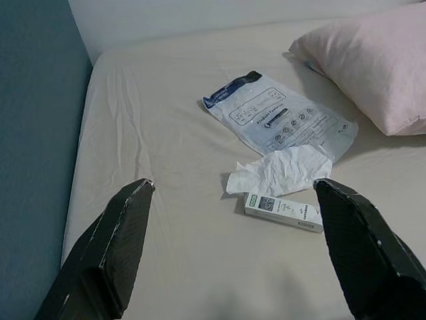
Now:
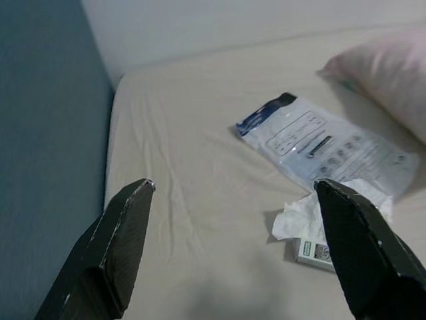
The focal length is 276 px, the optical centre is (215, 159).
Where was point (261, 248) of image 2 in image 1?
[215, 203]
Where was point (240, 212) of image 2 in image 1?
[200, 173]
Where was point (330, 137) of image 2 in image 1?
[286, 109]
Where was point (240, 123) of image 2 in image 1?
[208, 97]
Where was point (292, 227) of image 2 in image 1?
[244, 185]
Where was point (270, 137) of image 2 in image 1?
[233, 109]
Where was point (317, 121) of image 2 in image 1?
[278, 96]
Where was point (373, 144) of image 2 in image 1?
[322, 115]
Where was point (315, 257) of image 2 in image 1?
[259, 207]
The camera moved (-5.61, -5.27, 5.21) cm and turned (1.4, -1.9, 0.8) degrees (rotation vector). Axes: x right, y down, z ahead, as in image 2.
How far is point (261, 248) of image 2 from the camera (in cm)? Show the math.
In image 1: (215, 203)
Lens distortion: small
Corrected for the turn = (215, 203) rotated by (-1.4, 1.9, -0.8) degrees = (225, 210)
Shift in y = 210 - 248 = -38 px
Pixels from centre = 210 - 159 = 51 px
Depth = (focal length * move down - pixels from centre * move ahead) / shift = (276 * (-5.27) - 51 * 5.21) / (-38) = (-1454.52 - 265.71) / (-38) = -1720.23 / (-38) = 45.3 cm
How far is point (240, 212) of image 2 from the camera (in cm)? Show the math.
In image 1: (200, 173)
Lens distortion: small
Corrected for the turn = (200, 173) rotated by (-1.4, 1.9, -0.8) degrees = (209, 180)
Shift in y = 180 - 212 = -32 px
Pixels from centre = 180 - 159 = 21 px
Depth = (focal length * move down - pixels from centre * move ahead) / shift = (276 * (-5.27) - 21 * 5.21) / (-32) = (-1454.52 - 109.41) / (-32) = -1563.93 / (-32) = 48.9 cm
